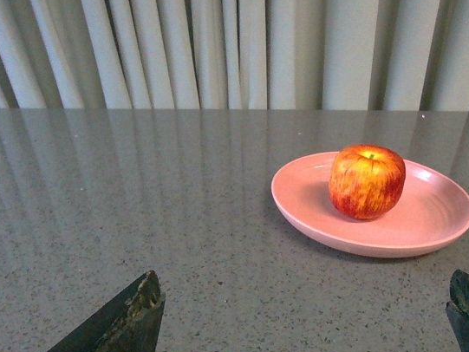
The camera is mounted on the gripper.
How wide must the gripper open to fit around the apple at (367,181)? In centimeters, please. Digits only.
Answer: 6.6
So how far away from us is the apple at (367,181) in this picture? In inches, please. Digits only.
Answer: 11.9
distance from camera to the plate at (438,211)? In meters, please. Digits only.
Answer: 0.348
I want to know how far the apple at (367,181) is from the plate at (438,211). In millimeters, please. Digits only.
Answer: 100
